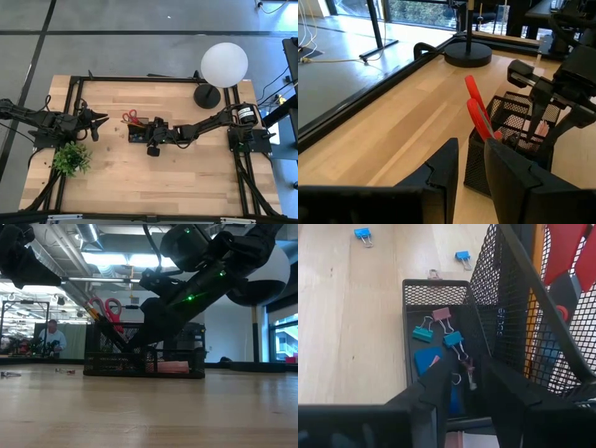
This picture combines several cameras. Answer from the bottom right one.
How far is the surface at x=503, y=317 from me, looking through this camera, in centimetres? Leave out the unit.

11.8

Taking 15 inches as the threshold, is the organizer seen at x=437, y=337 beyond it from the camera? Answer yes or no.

no

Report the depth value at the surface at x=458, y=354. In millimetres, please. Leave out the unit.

163

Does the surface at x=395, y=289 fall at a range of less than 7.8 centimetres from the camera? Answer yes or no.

no

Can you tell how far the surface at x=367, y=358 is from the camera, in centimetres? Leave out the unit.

15.0

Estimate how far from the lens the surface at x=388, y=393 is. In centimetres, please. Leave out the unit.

14.0

